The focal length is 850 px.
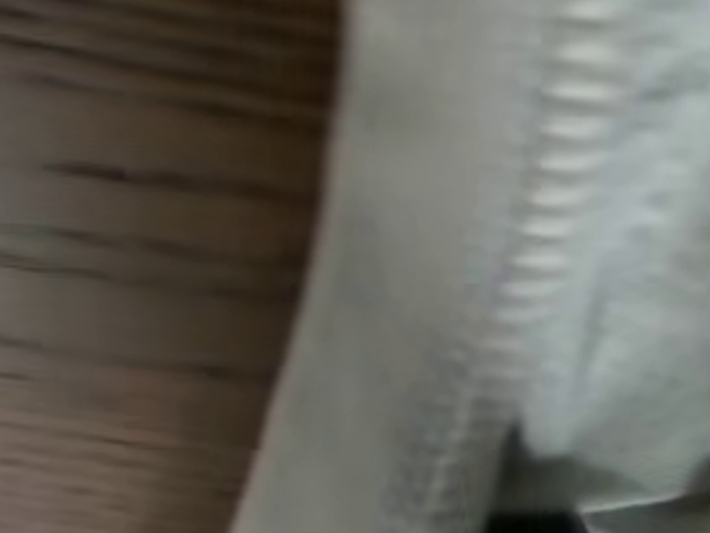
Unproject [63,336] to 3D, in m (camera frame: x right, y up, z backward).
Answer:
(-0.027, -0.007, -0.090)

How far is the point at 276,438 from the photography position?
0.094 meters

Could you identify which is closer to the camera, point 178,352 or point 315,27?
point 315,27

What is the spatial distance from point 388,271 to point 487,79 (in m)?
0.021

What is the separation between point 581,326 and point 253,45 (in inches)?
1.61

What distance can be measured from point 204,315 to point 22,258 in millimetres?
17

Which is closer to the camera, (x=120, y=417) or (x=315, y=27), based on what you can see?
(x=315, y=27)

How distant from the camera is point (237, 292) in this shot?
8.3cm

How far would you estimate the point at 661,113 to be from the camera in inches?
2.88

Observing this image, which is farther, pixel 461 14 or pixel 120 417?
pixel 120 417

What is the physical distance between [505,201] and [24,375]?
0.168 ft

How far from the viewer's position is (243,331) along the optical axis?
0.086 m

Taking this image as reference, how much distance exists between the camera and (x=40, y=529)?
10.6 cm

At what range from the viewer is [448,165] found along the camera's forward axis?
0.078 m

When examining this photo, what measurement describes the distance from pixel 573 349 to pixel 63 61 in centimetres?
5.3

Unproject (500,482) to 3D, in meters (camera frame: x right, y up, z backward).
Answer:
(0.016, -0.024, -0.094)

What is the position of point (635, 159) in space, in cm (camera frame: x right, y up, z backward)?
(2.6, 1.0, -7.5)

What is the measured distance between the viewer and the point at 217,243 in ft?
0.265

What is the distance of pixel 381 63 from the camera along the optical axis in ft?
0.239

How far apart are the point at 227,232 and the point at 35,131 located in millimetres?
17

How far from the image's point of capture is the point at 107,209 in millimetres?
81
